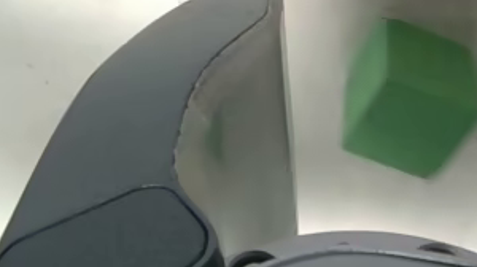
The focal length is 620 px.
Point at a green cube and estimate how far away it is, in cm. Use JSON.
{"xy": [412, 99], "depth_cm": 22.1}
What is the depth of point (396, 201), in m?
0.312
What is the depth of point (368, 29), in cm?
25.3
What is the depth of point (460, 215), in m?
0.312
